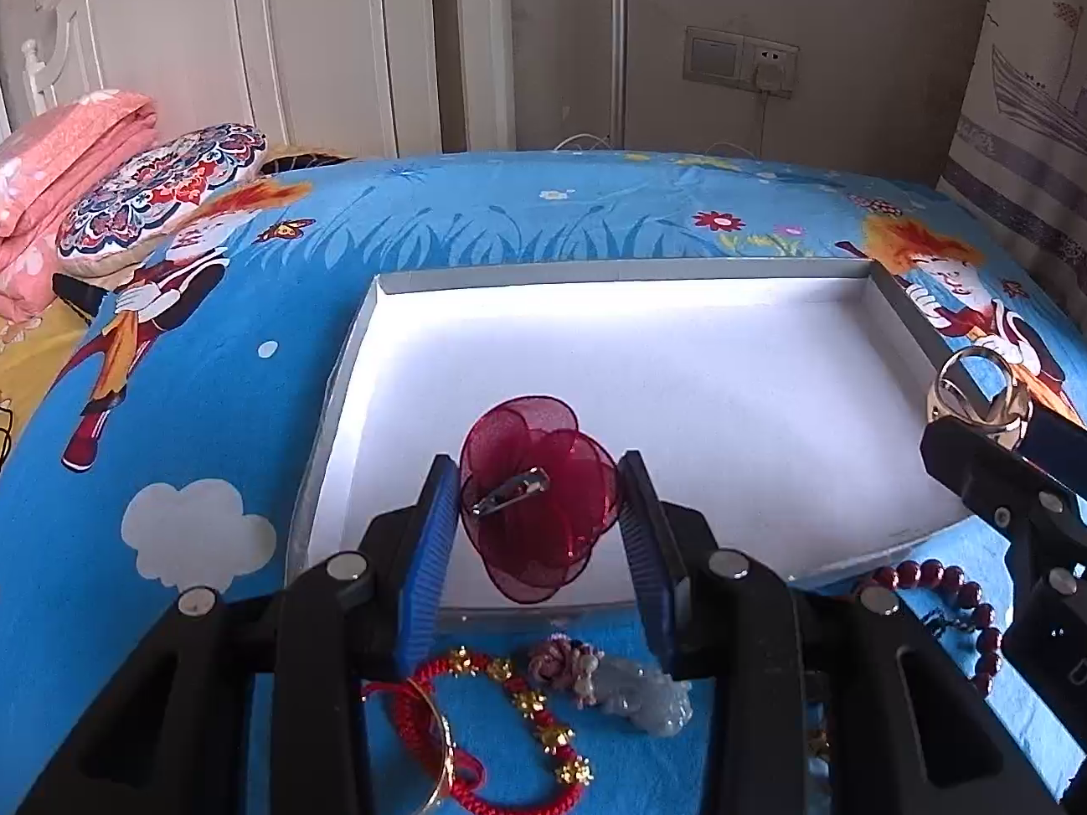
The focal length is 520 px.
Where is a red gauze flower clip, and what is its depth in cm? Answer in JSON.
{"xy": [538, 500], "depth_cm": 10.7}
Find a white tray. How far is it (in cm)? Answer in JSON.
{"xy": [708, 294], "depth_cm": 27.3}
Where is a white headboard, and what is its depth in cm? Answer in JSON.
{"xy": [273, 19], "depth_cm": 70.0}
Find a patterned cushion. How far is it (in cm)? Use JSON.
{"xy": [160, 198], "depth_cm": 51.3}
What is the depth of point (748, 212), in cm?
38.2
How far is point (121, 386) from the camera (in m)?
0.241
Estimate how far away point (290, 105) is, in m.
0.807
